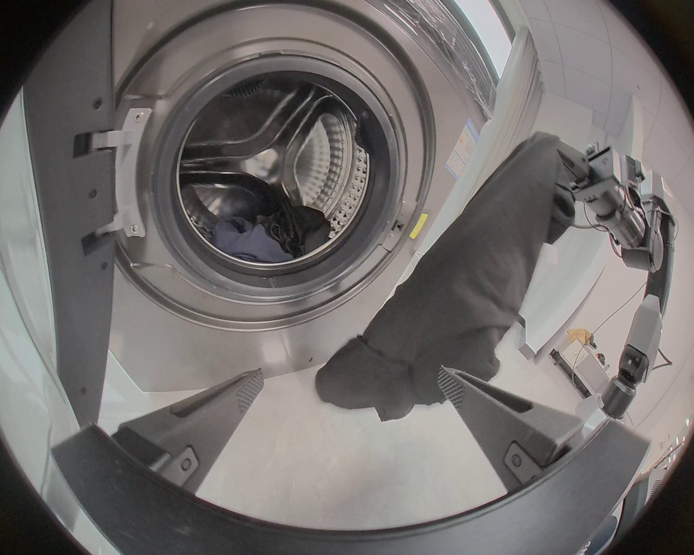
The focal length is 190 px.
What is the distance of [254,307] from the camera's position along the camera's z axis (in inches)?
10.88

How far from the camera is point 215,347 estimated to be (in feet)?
0.918

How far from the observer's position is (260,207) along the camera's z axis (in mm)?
437

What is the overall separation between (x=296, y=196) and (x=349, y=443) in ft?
2.162

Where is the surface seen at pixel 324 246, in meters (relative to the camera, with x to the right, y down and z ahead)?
(-0.043, -0.060, 0.369)

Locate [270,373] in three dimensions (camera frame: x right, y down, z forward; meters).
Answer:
(-0.194, 0.249, 0.428)

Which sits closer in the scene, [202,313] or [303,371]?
[202,313]

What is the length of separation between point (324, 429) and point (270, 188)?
2.035 ft

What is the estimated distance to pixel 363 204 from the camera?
0.324 metres

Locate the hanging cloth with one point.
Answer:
[463,288]

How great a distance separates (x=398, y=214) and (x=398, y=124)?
0.145m

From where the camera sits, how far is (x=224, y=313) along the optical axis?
25.2 centimetres

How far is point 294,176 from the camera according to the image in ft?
1.422

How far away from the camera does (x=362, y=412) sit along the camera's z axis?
0.462 meters

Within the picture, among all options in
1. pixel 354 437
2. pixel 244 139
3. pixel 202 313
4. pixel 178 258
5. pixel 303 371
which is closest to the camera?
pixel 178 258

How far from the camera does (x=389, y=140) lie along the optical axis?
0.683 feet

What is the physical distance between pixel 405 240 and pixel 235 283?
306mm

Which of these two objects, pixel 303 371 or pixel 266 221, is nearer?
pixel 266 221
